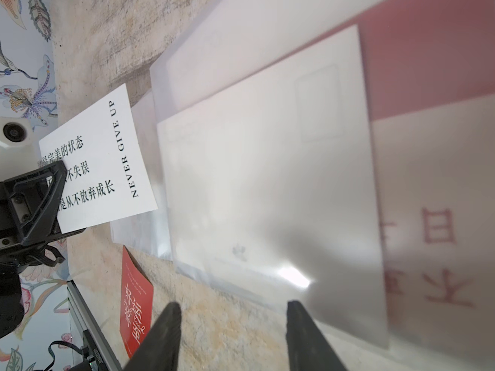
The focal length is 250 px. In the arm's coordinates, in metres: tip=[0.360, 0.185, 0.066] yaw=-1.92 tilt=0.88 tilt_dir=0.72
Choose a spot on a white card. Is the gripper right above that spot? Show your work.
White card: pixel (107, 190)
Spot straight below the gripper: (276, 294)
Error right in the image ≈ -0.156 m
Error up in the image ≈ 0.031 m
Image right, in the arm's axes = (cos(yaw), sin(yaw)) = (cos(-1.92), sin(-1.92)) = (-0.342, -0.940)
Image up, in the arm's axes = (-sin(yaw), cos(yaw)) = (0.940, -0.342)
Move = error right · image right + error up · image up = -0.156 · (-0.342, -0.940) + 0.031 · (0.940, -0.342) = (0.082, 0.136) m
Goal = tip + move = (0.360, 0.185) + (0.082, 0.136) = (0.442, 0.321) m
Length of the move = √(0.082² + 0.136²) = 0.159 m
Lined up (within 0.02 m)? 0.159 ≥ 0.02, so no
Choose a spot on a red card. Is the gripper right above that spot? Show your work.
Red card: pixel (137, 288)
Spot straight below the gripper: (276, 294)
Error right in the image ≈ -0.233 m
Error up in the image ≈ -0.097 m (measured in the arm's xy plane; from this camera angle, the point appears above the landing spot)
Image right, in the arm's axes = (cos(yaw), sin(yaw)) = (cos(-1.92), sin(-1.92)) = (-0.342, -0.940)
Image up, in the arm's axes = (-sin(yaw), cos(yaw)) = (0.940, -0.342)
Move = error right · image right + error up · image up = -0.233 · (-0.342, -0.940) + (-0.097) · (0.940, -0.342) = (-0.011, 0.252) m
Goal = tip + move = (0.360, 0.185) + (-0.011, 0.252) = (0.349, 0.437) m
Length of the move = √((-0.011)² + 0.252²) = 0.252 m
Lined up (within 0.02 m)? 0.252 ≥ 0.02, so no
